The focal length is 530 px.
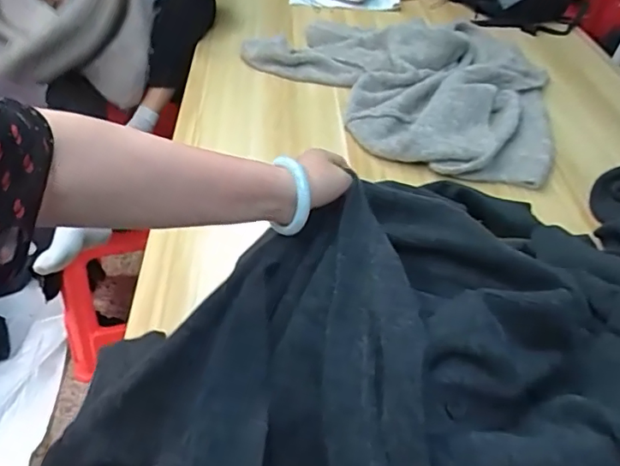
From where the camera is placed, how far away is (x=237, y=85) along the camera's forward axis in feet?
3.816

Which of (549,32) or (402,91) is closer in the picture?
(402,91)

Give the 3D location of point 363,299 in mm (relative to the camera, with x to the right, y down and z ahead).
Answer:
(45, 56, 451)

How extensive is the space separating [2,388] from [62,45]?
84.8 centimetres

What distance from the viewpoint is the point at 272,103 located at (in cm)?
114.4

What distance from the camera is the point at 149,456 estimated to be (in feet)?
1.486

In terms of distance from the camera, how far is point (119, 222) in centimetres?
41.4

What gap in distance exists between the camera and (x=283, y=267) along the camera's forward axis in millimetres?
476

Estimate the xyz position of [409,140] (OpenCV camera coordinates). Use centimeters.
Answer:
(17.1, -15.8, 91.8)

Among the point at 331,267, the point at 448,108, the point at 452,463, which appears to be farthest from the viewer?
the point at 448,108

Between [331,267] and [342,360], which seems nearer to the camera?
[342,360]

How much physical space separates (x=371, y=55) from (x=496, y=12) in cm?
51.0

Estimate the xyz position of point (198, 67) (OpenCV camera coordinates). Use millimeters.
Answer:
(-250, -370, 1194)

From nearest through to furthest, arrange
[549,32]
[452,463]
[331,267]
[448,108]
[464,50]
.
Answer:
[452,463] → [331,267] → [448,108] → [464,50] → [549,32]

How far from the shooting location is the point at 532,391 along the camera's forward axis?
0.440 metres

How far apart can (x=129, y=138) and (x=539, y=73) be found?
3.372 ft

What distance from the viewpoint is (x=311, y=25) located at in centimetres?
128.6

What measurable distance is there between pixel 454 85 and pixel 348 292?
2.252 feet

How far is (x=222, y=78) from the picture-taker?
3.854ft

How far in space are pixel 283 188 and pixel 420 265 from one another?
0.598 feet

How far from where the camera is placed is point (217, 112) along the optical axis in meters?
1.174

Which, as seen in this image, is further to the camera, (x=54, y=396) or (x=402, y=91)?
(x=54, y=396)

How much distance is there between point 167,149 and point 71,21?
0.914m
